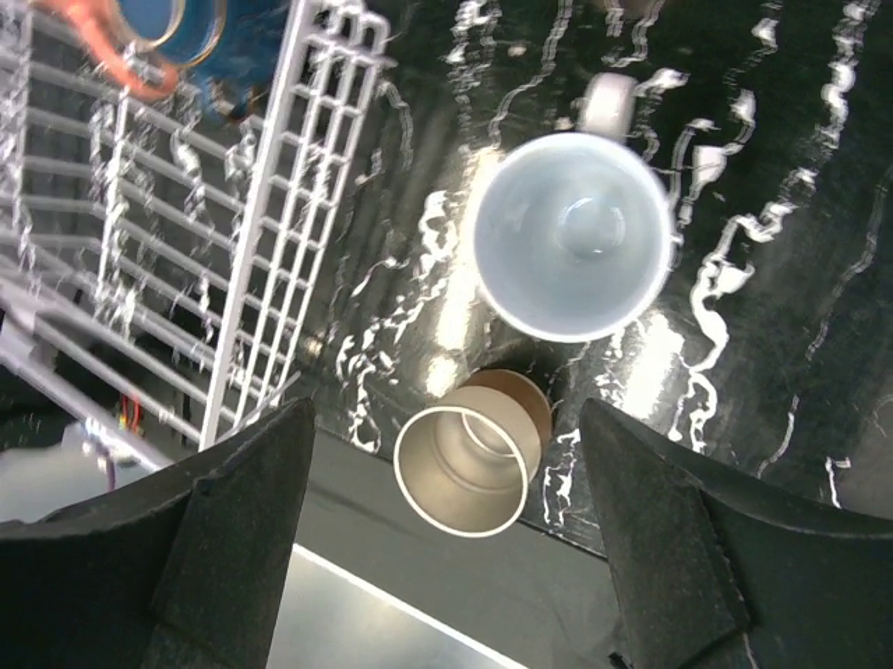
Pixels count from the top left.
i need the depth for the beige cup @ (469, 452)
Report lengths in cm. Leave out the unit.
35.9

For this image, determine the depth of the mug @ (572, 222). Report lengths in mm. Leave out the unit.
295

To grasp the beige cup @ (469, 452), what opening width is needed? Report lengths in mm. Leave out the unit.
74

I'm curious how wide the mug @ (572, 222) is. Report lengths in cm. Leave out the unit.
8.1

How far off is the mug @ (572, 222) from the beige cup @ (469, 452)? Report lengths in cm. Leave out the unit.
16.1

